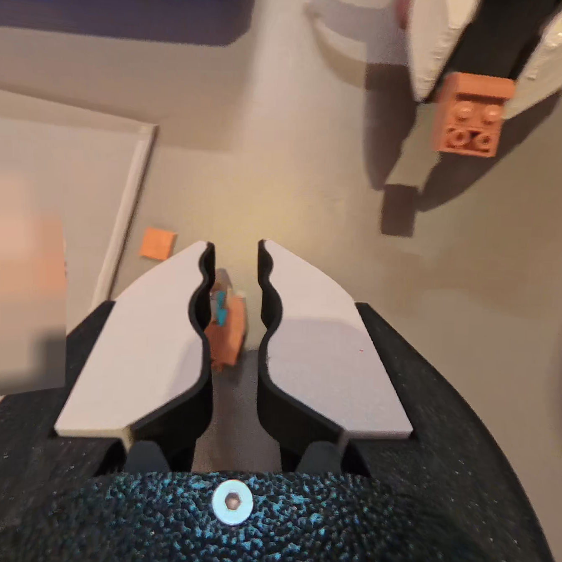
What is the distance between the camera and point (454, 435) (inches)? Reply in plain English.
The picture puts point (454, 435) at a depth of 2.7 inches.

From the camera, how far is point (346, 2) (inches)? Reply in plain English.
The distance between the lens and point (346, 2) is 7.3 inches.

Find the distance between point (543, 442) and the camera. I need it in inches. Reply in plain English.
Along the camera's viewing axis, point (543, 442) is 7.1 inches out.

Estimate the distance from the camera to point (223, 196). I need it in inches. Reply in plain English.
The depth of point (223, 196) is 7.0 inches.

